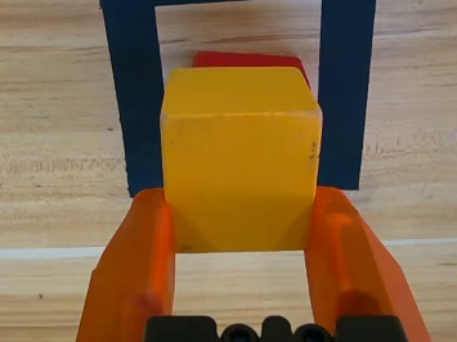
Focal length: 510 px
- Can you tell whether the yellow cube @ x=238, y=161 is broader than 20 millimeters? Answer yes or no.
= yes
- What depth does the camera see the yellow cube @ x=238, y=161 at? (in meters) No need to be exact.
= 0.13
